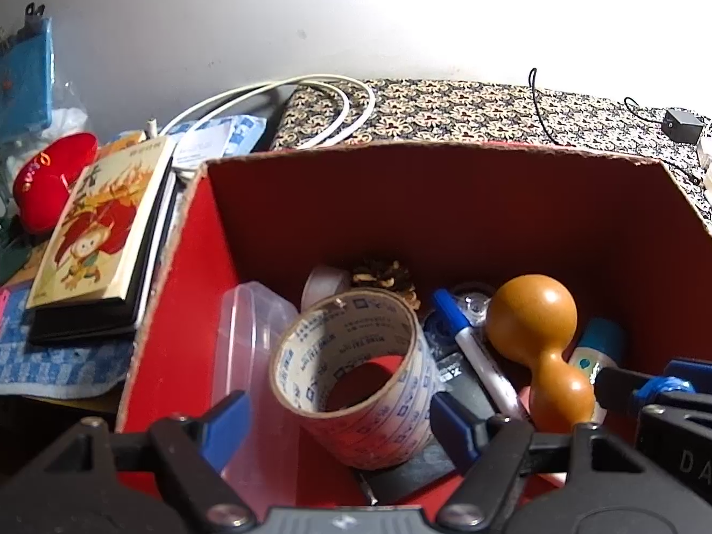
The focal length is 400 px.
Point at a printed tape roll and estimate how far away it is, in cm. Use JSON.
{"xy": [388, 427], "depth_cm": 17.8}
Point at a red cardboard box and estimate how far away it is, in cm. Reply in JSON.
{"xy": [431, 150], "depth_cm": 20.1}
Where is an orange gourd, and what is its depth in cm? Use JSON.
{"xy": [531, 320], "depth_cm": 20.9}
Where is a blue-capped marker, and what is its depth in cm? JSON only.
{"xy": [474, 352], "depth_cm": 23.4}
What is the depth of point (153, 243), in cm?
34.4
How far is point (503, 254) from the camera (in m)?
0.257
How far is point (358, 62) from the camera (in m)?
0.498
